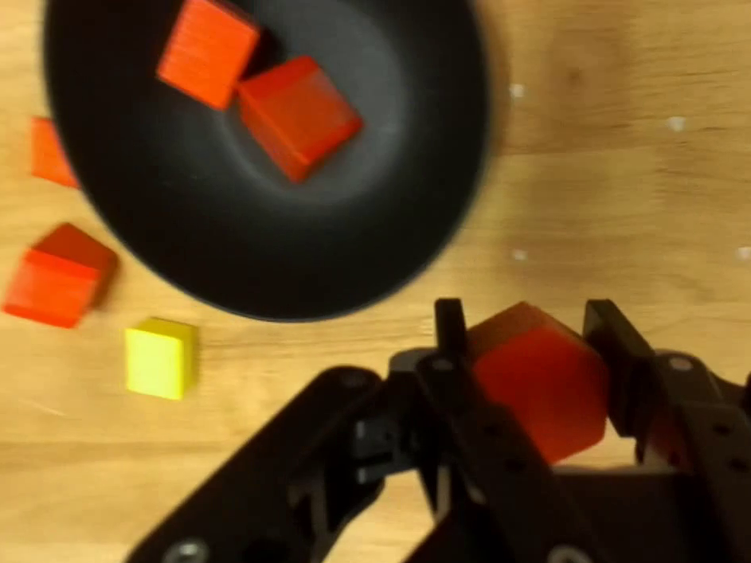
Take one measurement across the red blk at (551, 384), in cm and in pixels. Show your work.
Real size ≈ 4.1 cm
Opposite edges: (490, 318), (602, 439)
Size in pixels = sqrt((602 - 490)^2 + (439 - 318)^2) = 165 px
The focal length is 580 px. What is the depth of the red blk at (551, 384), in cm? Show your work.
Depth = focal length * real size / size in pixels = 580 * 4.1 / 165 = 14.4 cm
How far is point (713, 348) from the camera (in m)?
0.29
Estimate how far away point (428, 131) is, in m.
0.26
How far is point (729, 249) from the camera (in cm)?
27.6
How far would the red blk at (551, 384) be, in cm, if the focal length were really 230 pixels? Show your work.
Depth = focal length * real size / size in pixels = 230 * 4.1 / 165 = 5.7 cm
